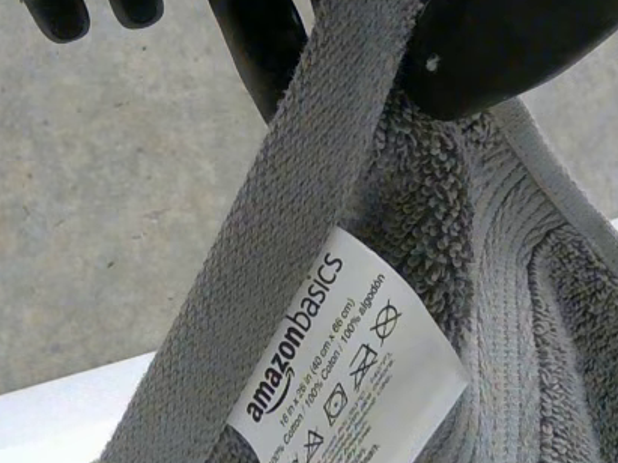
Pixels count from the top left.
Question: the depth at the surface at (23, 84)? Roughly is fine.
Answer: 57 centimeters

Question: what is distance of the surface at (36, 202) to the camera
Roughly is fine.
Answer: 58 centimeters

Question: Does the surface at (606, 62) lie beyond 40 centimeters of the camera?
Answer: yes

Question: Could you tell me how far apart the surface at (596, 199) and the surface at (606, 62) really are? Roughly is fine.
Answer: 21 centimeters

